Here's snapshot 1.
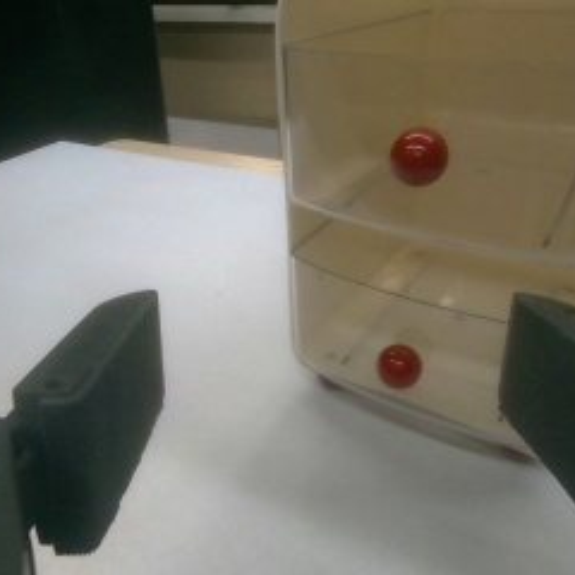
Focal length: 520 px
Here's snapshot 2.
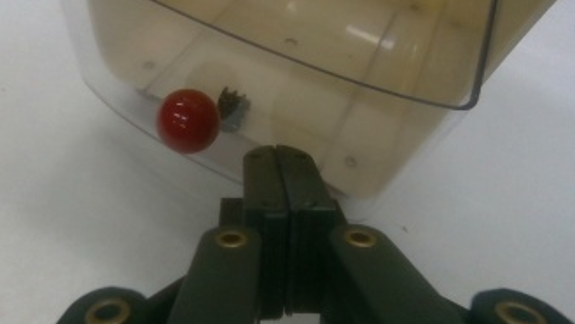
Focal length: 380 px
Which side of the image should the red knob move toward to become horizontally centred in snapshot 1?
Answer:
Left.
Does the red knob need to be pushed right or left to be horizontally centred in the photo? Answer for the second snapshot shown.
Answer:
Right.
